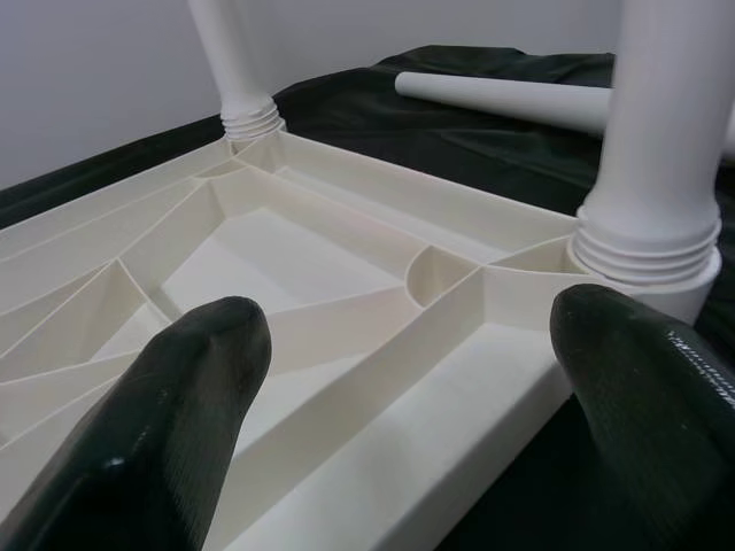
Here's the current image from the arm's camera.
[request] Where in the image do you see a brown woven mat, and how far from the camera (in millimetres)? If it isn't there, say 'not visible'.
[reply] not visible
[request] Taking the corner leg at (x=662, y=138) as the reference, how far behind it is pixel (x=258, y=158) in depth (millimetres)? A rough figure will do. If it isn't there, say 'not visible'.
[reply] 233
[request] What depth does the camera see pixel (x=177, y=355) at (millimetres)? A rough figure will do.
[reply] 69
